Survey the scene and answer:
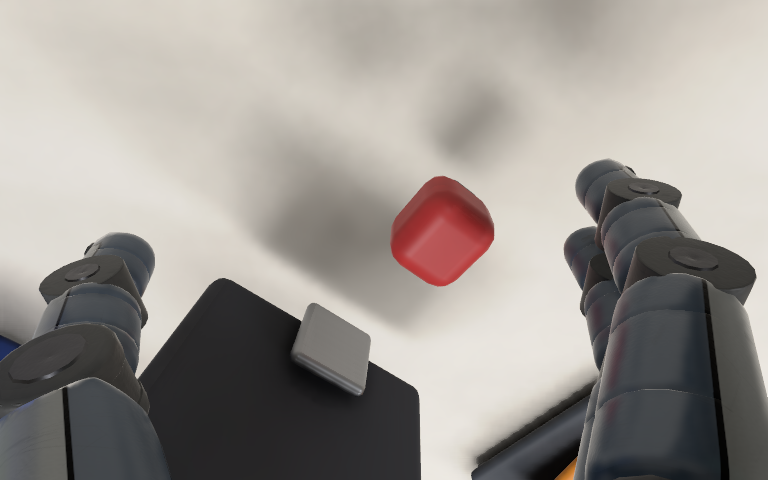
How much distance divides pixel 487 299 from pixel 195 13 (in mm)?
255

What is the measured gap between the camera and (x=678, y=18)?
0.667ft

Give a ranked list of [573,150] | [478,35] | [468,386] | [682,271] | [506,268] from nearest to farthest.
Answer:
[682,271] → [478,35] → [573,150] → [506,268] → [468,386]

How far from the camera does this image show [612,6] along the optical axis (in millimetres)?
202

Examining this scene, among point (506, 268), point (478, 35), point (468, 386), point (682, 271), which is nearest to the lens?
point (682, 271)

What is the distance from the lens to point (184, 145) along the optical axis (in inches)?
9.89

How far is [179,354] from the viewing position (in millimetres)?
165

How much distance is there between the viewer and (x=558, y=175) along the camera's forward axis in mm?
246

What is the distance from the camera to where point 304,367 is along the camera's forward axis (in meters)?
0.189

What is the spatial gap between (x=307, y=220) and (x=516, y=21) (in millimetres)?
169

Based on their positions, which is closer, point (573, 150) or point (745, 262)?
point (745, 262)

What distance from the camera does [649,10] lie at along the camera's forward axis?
0.664 feet

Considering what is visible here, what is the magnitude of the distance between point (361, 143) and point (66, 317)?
0.184m

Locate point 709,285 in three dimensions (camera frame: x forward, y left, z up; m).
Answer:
(0.064, -0.052, -0.007)

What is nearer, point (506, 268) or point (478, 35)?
point (478, 35)

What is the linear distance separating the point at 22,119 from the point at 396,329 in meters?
0.283

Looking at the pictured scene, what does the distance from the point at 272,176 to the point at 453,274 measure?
0.146 m

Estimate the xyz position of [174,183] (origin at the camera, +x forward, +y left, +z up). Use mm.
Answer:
(264, 138, 37)

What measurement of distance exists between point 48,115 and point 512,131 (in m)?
0.283

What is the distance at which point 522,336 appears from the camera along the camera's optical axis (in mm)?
309

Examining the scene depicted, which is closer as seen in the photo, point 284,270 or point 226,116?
point 226,116

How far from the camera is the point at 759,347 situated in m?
0.300

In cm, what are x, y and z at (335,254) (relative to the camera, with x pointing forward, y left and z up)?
(28.3, 3.4, -1.0)
